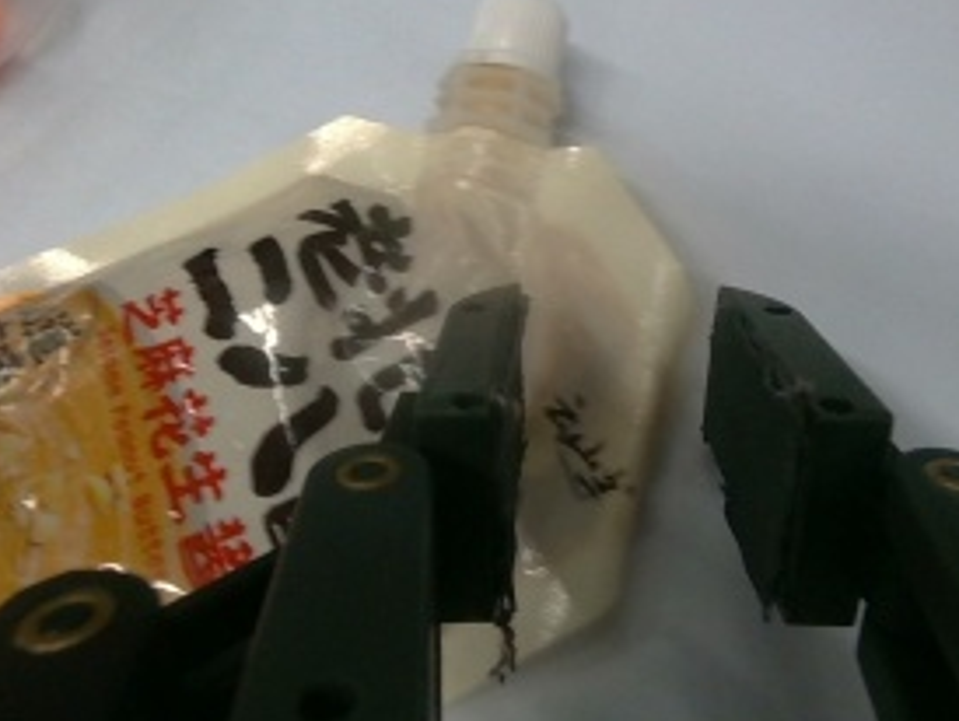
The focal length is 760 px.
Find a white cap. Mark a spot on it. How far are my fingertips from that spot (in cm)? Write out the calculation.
Where the fingertips would meet: pixel (601, 361), depth: about 11.2 cm
White cap: pixel (512, 22), depth: about 12.5 cm
Ahead = object depth - fingertip depth = 12.5 - 11.2 = 1.3 cm
Right of the fingertips: about -1.4 cm
Down from the fingertips: about -5.5 cm
Straight-line distance = sqrt(ahead^2 + right^2 + down^2) = sqrt(1.3^2 + (-1.4)^2 + (-5.5)^2) = 5.8 cm
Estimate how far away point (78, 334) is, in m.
0.11
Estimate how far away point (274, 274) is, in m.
0.12
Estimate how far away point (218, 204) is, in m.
0.13
